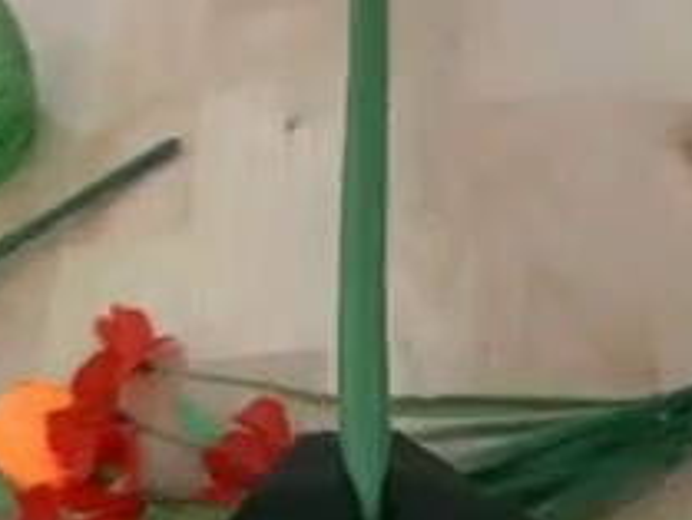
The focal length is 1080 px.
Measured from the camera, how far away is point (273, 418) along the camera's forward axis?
30.0cm

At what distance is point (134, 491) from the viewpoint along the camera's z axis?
0.878ft

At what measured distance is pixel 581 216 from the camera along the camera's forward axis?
1.108 feet

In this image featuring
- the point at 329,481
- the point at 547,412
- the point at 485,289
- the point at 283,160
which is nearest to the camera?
the point at 329,481

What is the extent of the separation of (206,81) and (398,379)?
0.488 feet

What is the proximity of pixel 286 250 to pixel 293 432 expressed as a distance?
2.75 inches

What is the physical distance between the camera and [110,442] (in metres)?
0.277

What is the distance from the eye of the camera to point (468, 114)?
370 mm

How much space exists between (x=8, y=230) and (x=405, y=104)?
14.7cm

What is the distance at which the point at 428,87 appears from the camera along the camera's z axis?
380mm

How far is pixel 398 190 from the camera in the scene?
14.00 inches

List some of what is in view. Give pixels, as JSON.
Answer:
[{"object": "single green stem", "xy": [362, 107]}]

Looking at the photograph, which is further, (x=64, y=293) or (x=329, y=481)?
(x=64, y=293)

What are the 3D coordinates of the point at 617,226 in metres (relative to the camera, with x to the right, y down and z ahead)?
(0.081, -0.010, 0.334)

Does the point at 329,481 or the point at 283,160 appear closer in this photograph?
the point at 329,481

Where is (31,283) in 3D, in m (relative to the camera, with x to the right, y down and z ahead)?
(-0.108, 0.008, 0.360)

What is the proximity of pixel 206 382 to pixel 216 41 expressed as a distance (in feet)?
0.490

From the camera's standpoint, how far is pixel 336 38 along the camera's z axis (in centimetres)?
40.2
